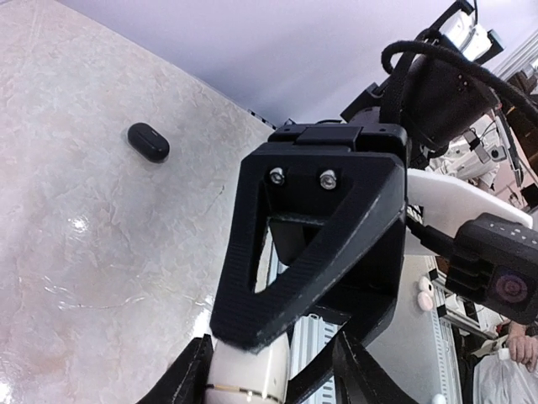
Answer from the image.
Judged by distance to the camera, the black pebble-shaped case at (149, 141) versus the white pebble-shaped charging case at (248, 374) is farther.
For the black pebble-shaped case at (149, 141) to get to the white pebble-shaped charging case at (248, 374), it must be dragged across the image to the right.
